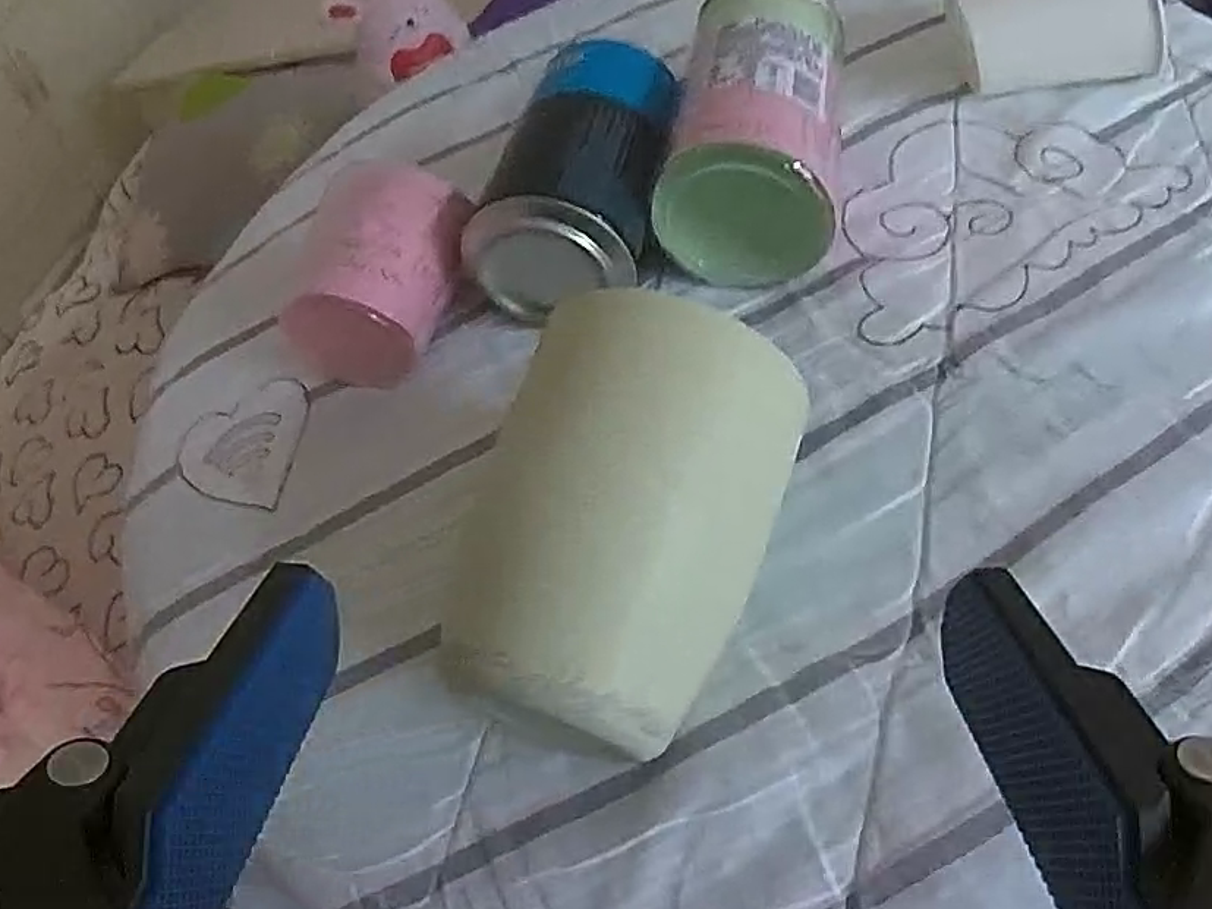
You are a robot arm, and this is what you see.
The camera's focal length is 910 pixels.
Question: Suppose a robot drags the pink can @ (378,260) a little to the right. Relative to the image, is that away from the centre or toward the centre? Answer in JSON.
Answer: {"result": "toward the centre"}

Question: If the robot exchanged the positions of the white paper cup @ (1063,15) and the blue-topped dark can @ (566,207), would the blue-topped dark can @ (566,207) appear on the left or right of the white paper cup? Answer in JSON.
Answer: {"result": "right"}

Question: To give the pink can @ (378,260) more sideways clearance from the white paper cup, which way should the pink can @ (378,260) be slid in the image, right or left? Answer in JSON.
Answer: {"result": "left"}

